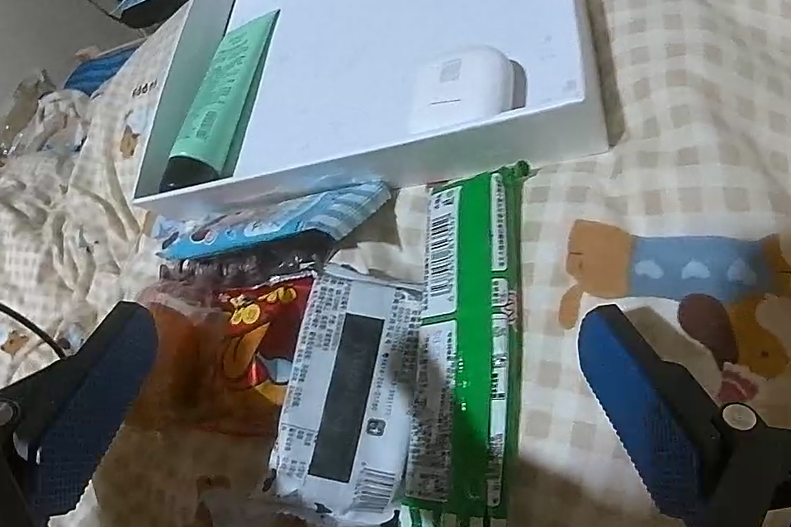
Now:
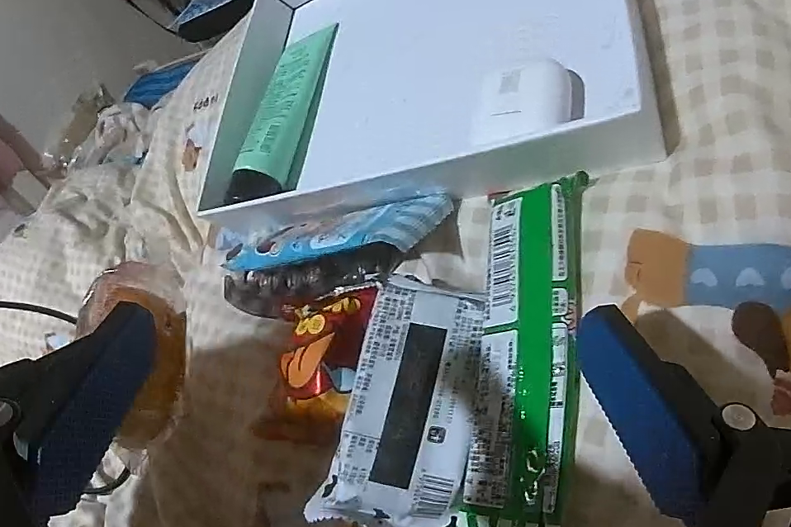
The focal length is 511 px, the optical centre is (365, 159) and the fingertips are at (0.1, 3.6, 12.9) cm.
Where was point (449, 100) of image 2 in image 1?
[388, 88]
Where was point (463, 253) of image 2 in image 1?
[400, 242]
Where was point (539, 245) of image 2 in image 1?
[478, 235]
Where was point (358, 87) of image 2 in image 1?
[298, 74]
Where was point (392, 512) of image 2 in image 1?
[334, 506]
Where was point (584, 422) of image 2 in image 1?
[526, 415]
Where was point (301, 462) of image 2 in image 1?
[240, 456]
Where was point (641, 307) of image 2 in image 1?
[584, 298]
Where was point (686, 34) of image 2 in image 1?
[632, 27]
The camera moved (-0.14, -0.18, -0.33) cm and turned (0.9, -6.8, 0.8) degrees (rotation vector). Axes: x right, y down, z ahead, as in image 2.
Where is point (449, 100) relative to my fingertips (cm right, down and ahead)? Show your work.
Match in image 1: (388, 88)
Lens distortion: small
With the camera's turn undone = (388, 88) rotated by (-0.9, 6.8, -0.8) degrees = (448, 95)
Disparity in y = 95 − 100 = -5 px, too small to triangulate
Depth by eye ≈ 24.1 cm
Right of the camera = (x − centre x) × depth ÷ focal length = (449 − 365) × 24.1 ÷ 511 = 4.0 cm
Down from the camera = (y − centre y) × depth ÷ focal length = (100 − 159) × 24.1 ÷ 511 = -2.8 cm
From the fingertips = (right, down, depth) − fingertips = (4.0, -2.8, 24.1) − (0.1, 3.6, 12.9) = (3.9, -6.4, 11.2) cm
Would the fingertips close on that exact spot? no
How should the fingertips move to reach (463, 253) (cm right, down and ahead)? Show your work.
Match in image 1: (400, 242)
Lens distortion: small
With the camera's turn undone = (400, 242) rotated by (-0.9, 6.8, -0.8) degrees = (463, 251)
Disparity in y = 251 − 253 = -2 px, too small to triangulate
Depth by eye ≈ 20.0 cm
Right of the camera = (x − centre x) × depth ÷ focal length = (463 − 365) × 20.0 ÷ 511 = 3.8 cm
Down from the camera = (y − centre y) × depth ÷ focal length = (253 − 159) × 20.0 ÷ 511 = 3.7 cm
From the fingertips = (right, down, depth) − fingertips = (3.8, 3.7, 20.0) − (0.1, 3.6, 12.9) = (3.7, 0.1, 7.1) cm
Would the fingertips close on that exact spot? no
